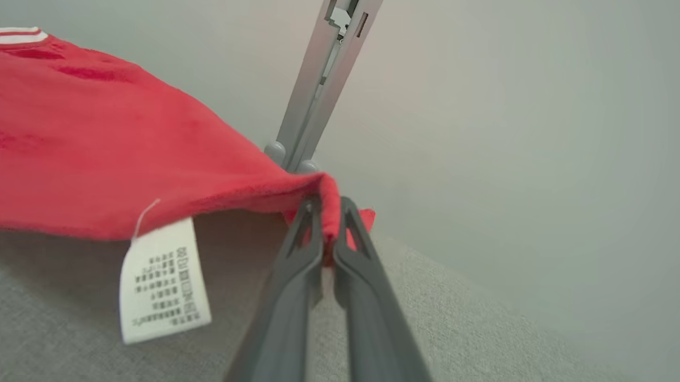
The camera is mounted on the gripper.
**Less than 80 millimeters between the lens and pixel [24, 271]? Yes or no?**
no

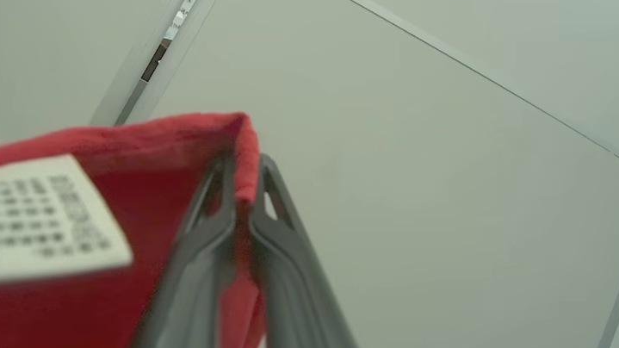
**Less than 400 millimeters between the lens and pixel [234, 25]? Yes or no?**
no

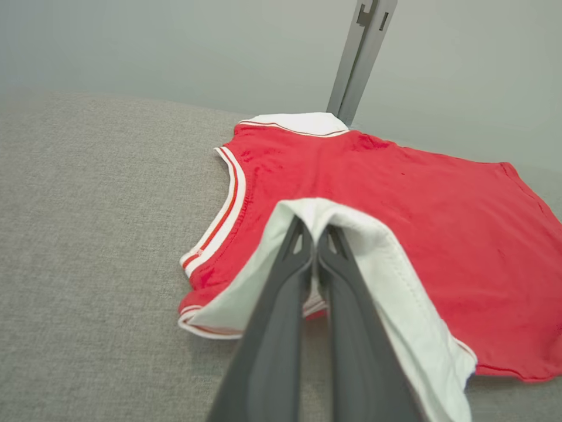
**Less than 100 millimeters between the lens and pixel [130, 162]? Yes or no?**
no

